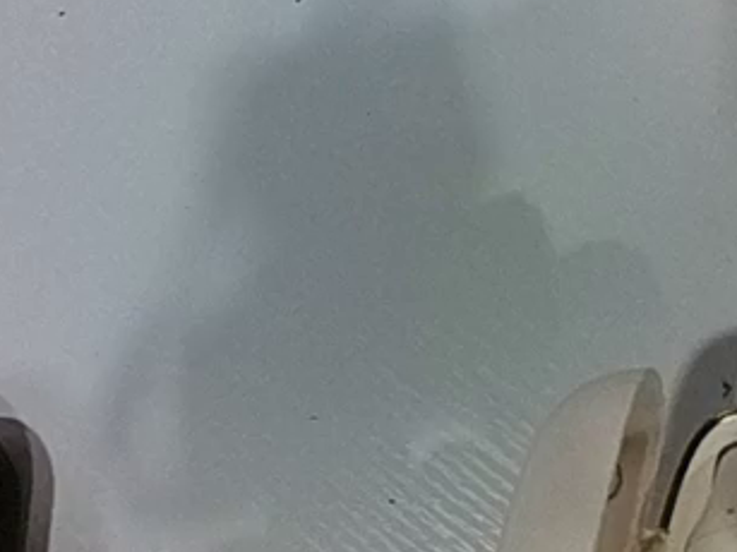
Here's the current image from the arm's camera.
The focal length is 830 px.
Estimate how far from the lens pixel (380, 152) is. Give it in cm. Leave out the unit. 21.6
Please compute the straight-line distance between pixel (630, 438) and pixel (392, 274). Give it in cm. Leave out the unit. 10.6
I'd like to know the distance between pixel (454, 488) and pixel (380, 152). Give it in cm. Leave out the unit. 8.9
